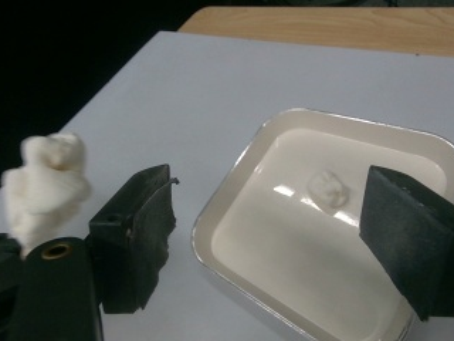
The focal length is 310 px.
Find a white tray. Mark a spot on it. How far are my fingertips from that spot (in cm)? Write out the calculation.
Where the fingertips would meet: pixel (260, 188), depth ≈ 11.2 cm
White tray: pixel (281, 246), depth ≈ 21.8 cm
Forward = object depth - fingertip depth = 21.8 - 11.2 = 10.6 cm
Right of the fingertips ≈ 2.3 cm
Down from the fingertips ≈ 4.7 cm
Distance = sqrt(forward^2 + right^2 + down^2) = sqrt(10.6^2 + 2.3^2 + 4.7^2) = 11.8 cm
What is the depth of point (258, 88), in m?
0.330
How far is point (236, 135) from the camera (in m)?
0.302
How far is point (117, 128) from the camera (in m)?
0.395
